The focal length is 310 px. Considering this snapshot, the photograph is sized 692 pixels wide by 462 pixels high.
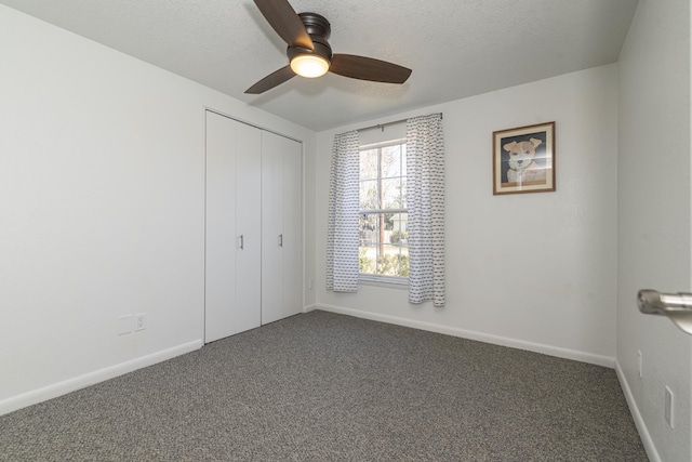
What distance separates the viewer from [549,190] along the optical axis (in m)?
2.68

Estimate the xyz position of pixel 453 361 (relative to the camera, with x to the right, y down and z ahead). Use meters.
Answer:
(0.88, 1.07, 2.53)

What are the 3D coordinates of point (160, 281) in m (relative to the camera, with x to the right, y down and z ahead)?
(-1.54, 0.42, 2.57)

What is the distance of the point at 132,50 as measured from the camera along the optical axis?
2.31 meters

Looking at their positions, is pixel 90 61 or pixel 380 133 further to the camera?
pixel 380 133

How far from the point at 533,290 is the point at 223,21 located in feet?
10.5

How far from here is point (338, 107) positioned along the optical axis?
333 cm

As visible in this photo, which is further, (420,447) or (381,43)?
(381,43)

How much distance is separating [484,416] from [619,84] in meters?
2.60

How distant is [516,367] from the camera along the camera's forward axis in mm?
2424

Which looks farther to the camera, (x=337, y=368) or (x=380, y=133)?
(x=380, y=133)

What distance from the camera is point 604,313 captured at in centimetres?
246

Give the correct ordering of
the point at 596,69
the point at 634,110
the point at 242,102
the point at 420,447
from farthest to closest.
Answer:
the point at 242,102 → the point at 596,69 → the point at 634,110 → the point at 420,447

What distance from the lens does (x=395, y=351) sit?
2.75m

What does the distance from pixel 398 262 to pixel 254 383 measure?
2045 mm

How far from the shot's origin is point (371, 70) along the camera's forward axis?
81.0 inches

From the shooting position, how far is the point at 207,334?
292 centimetres

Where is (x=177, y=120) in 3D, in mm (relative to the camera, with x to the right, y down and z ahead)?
(-1459, -957, 2688)

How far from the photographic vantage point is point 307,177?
406cm

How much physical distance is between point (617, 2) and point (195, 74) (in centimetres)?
299

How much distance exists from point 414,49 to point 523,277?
214 centimetres

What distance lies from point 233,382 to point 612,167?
329 cm

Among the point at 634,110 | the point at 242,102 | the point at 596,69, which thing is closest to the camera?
the point at 634,110
